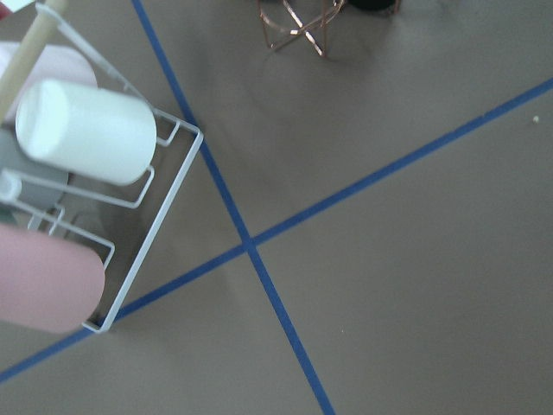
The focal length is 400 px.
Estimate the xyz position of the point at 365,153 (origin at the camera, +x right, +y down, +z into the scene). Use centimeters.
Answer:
(9.1, -5.8, 41.3)

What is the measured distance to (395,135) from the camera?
413 millimetres

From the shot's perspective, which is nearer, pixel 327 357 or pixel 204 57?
pixel 327 357

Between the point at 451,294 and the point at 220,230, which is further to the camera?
the point at 220,230

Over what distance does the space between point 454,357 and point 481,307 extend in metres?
0.05

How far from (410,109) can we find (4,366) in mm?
502

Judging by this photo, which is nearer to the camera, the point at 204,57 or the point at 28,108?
the point at 28,108

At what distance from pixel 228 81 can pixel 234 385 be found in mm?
317

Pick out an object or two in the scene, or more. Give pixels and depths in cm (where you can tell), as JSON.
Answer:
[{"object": "white cup", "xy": [85, 129], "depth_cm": 30.0}, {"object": "white wire basket", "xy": [146, 232]}, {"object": "pink cup", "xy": [43, 285], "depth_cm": 31.5}]

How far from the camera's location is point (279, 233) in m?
0.41

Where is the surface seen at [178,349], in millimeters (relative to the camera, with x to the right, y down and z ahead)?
(-98, 139, 401)

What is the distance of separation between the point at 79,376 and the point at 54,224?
0.526 ft

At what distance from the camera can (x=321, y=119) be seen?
0.42 meters

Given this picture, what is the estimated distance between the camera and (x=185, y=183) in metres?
0.43

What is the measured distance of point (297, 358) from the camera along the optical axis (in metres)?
0.39

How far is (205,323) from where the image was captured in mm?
402

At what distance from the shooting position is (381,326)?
0.38 m

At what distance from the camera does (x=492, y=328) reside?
36.9 centimetres
